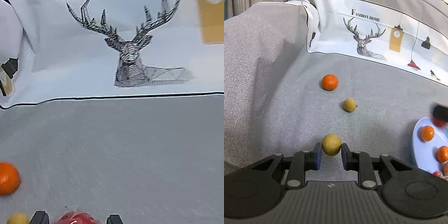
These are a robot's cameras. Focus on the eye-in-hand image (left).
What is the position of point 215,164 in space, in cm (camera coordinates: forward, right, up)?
(33.3, 11.3, -5.5)

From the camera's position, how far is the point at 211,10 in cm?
51.1

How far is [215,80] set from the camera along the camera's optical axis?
1.560 feet

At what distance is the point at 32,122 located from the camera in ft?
1.480

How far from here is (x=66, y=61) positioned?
56.6cm

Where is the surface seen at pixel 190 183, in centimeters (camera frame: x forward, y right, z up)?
(31.8, 8.2, -7.1)

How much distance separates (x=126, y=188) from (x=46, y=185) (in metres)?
0.090

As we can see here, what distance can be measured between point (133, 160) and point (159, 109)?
0.102m

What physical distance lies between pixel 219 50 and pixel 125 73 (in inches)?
6.45

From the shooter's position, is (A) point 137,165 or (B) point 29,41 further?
(B) point 29,41

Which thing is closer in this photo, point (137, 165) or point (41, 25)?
point (137, 165)

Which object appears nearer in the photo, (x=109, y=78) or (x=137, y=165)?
(x=137, y=165)

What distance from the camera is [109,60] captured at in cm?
55.3

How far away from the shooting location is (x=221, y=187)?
30.6cm

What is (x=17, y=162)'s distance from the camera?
0.384m

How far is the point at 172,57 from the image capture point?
0.528 m

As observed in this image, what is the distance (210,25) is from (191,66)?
84 mm

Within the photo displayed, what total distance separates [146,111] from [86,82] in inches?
5.29

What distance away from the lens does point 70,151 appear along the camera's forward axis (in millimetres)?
388

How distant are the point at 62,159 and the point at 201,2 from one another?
349 mm

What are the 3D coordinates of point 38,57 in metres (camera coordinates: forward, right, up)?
(0.573, -0.133, 0.101)
